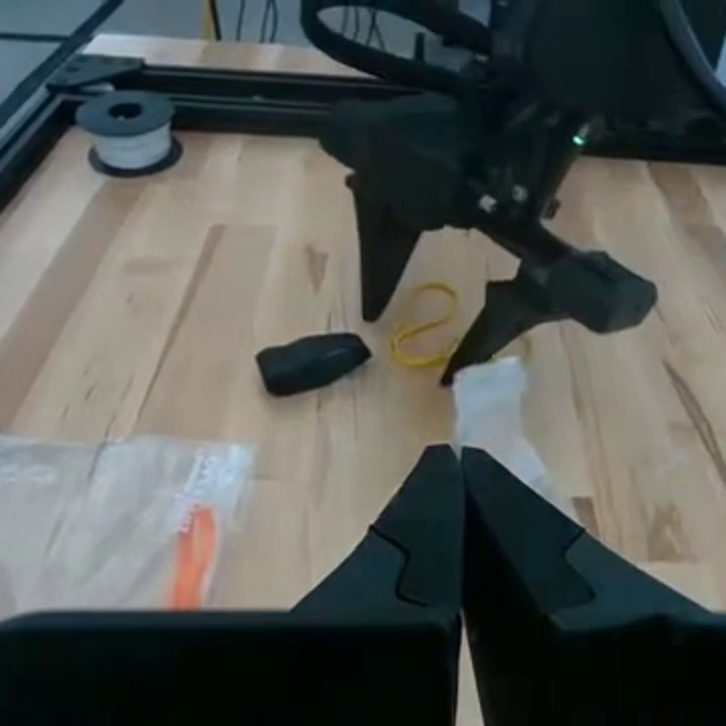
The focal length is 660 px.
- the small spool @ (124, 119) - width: 5 cm
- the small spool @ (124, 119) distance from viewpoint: 47 cm
